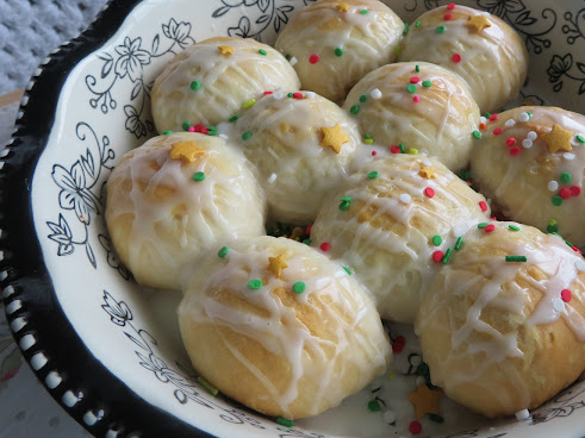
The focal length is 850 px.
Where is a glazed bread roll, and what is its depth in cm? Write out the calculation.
Location: (281, 327)
Endpoints: (186, 289), (384, 368)
Size in the image = sqrt((384 - 186)**2 + (368 - 289)**2) = 213 px
Physical size ~ 6.6 cm
Distance from the camera = focal length * physical size / size in the image = 850 * 6.6 / 213 = 26.3 cm
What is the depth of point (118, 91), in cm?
32.6
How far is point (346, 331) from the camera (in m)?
0.265
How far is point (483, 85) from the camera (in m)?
0.341
